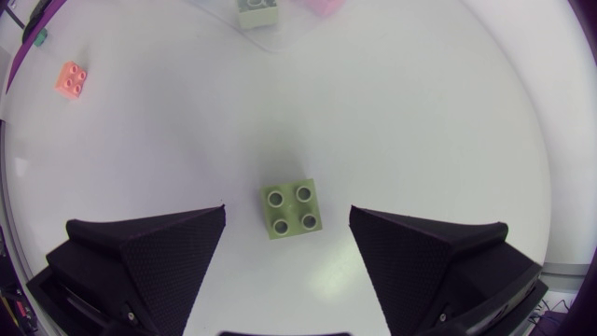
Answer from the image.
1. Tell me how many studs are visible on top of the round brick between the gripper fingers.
The brick is square, with four studs.
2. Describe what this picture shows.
A robot gripper's two dark, ridged fingers are positioned on either side of a green toy brick on a round white surface, with a few other small toy bricks near the edges.
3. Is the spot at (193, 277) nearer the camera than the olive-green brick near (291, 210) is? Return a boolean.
True
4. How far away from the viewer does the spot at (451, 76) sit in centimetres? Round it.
It's about 17 cm away.
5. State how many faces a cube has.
Six faces
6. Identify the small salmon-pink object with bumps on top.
It is a toy building brick.
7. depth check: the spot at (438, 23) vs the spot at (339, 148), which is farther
The more distant is the spot at (438, 23).
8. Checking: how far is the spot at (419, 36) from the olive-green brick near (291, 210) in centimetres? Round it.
Roughly 23 cm.
